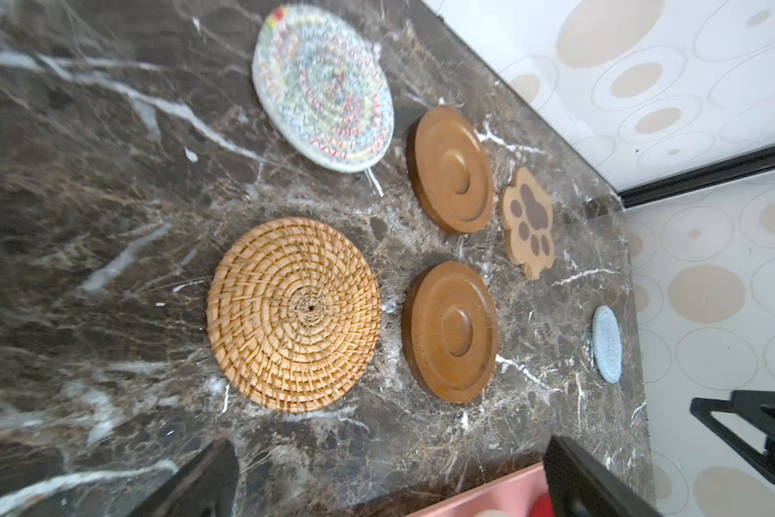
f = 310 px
[request] What is the Euclidean distance between the rattan coaster located at x=293, y=314 and the marble-patterned table located at x=70, y=242 (cm)? Just the number.
[reply] 9.9
[request] From this photo, how wide is the rattan coaster located at x=293, y=314 (cm)? Just the number.
[reply] 10.4
[request] Please tell me the depth of the rattan coaster located at x=293, y=314 as seen from the camera. [cm] Just the number.
[reply] 18.2
